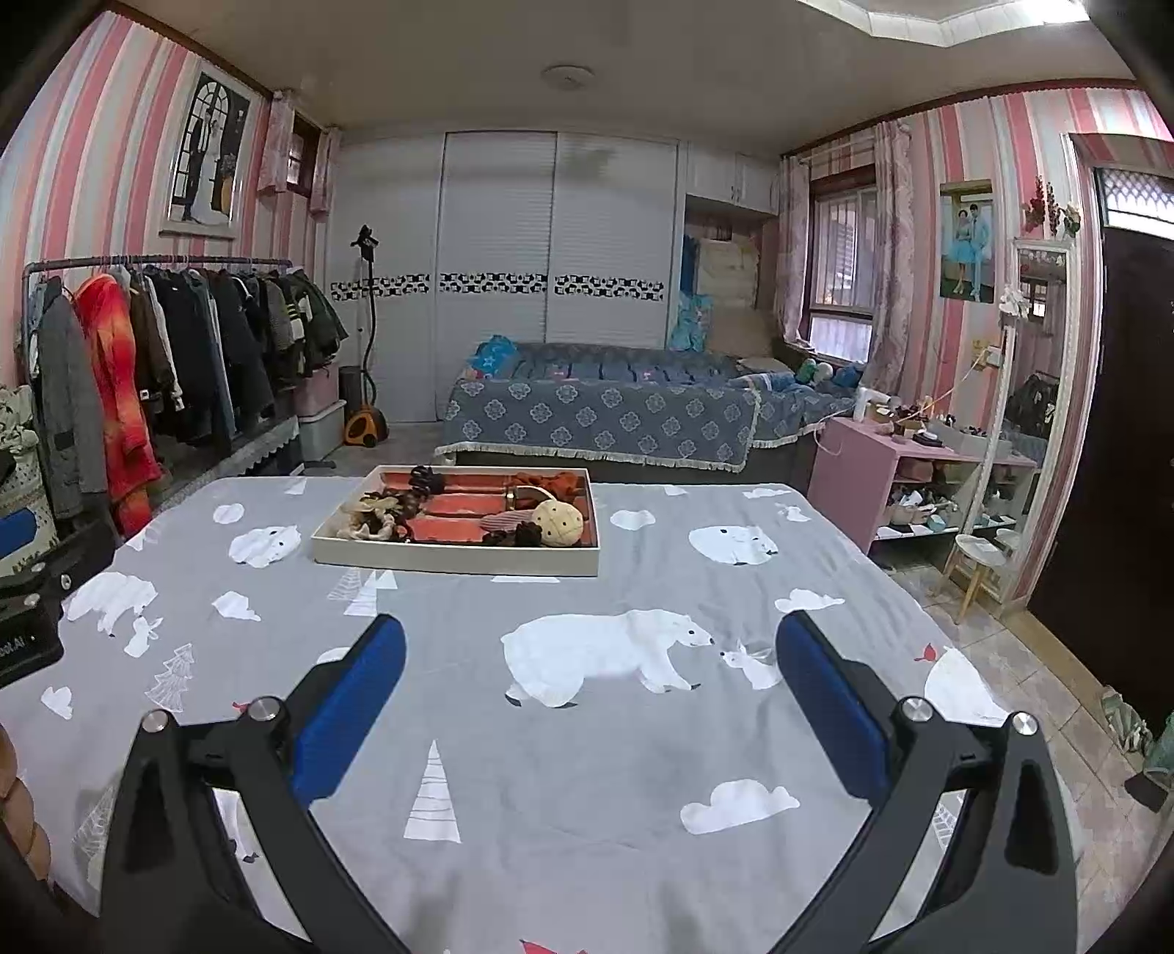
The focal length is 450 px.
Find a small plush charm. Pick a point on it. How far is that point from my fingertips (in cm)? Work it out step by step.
Where the fingertips would meet: pixel (591, 606), depth ≈ 12.9 cm
Small plush charm: pixel (560, 521), depth ≈ 51.0 cm
Ahead = object depth − fingertip depth = 51.0 − 12.9 = 38.1 cm
Right of the fingertips ≈ -3.3 cm
Down from the fingertips ≈ 0.9 cm
Straight-line distance = √(ahead² + right² + down²) = √(38.1² + (-3.3)² + 0.9²) = 38.3 cm
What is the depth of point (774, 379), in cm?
268.4
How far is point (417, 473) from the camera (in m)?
0.62
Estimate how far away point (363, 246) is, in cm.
258.2
